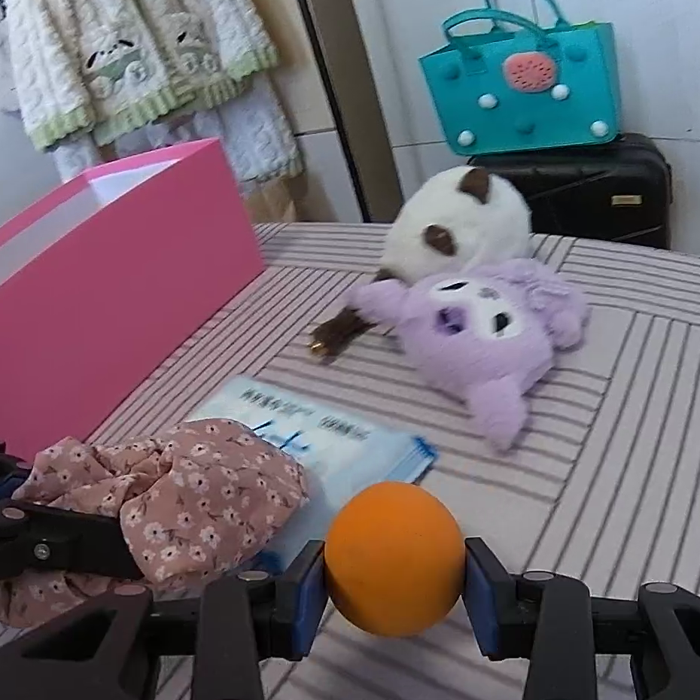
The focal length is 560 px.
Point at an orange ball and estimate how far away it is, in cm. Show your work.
Location: (394, 546)
Opposite edges: (394, 482), (394, 636)
Size in pixels = 636 - 482 = 154 px
Physical size: about 3.9 cm
Depth = focal length * physical size / size in pixels = 560 * 3.9 / 154 = 14.2 cm
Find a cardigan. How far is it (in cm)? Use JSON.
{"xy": [135, 22], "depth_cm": 79.7}
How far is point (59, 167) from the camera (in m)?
0.892
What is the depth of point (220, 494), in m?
0.165
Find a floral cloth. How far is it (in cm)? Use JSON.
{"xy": [197, 495], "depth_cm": 16.0}
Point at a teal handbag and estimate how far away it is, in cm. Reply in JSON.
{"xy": [536, 87], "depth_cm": 73.4}
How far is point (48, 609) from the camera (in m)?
0.142
